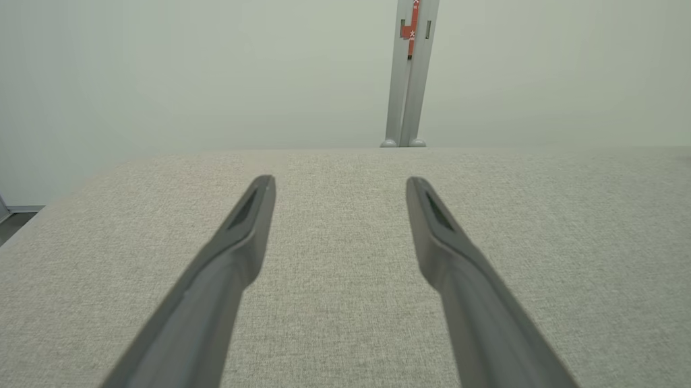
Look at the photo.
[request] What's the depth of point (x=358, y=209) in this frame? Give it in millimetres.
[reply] 329 millimetres.
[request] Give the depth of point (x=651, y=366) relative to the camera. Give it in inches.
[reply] 8.3 inches.
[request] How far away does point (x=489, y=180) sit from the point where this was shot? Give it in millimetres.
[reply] 384 millimetres.
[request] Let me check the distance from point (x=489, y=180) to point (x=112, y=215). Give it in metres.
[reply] 0.410 metres.
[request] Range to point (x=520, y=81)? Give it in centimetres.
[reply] 72.8 centimetres.
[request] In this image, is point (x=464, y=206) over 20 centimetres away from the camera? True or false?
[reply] True.
